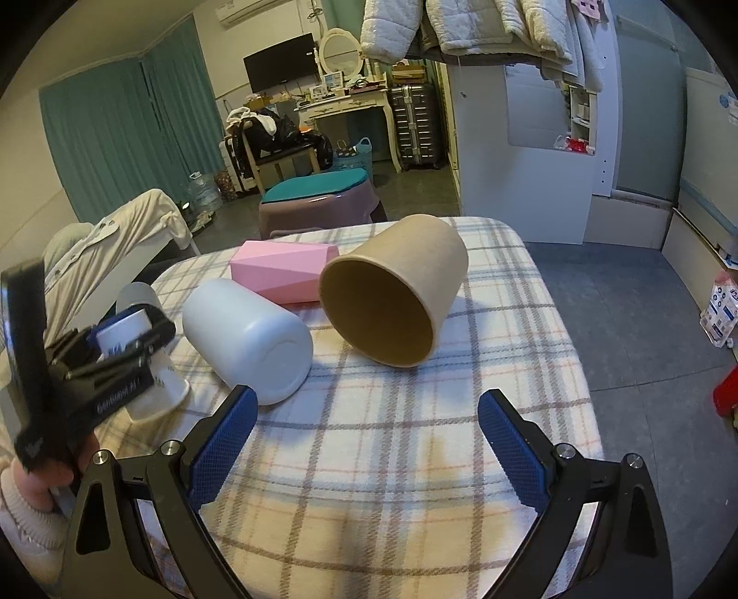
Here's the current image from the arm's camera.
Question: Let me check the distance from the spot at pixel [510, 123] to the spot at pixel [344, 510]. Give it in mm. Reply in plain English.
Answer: A straight line from the spot at pixel [510, 123] to the spot at pixel [344, 510] would be 1191 mm long.

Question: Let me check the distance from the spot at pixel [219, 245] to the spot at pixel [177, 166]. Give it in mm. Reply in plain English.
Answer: A straight line from the spot at pixel [219, 245] to the spot at pixel [177, 166] would be 2266 mm long.

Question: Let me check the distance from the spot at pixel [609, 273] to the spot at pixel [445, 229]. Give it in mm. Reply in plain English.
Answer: A straight line from the spot at pixel [609, 273] to the spot at pixel [445, 229] would be 1217 mm long.

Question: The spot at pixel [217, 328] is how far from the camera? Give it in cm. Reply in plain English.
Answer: Measured from the camera, the spot at pixel [217, 328] is 17.0 cm away.

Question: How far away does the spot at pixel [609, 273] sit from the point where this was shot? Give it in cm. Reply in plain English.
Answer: The camera sees the spot at pixel [609, 273] at a depth of 90.3 cm.

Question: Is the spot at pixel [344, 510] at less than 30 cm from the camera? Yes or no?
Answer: yes

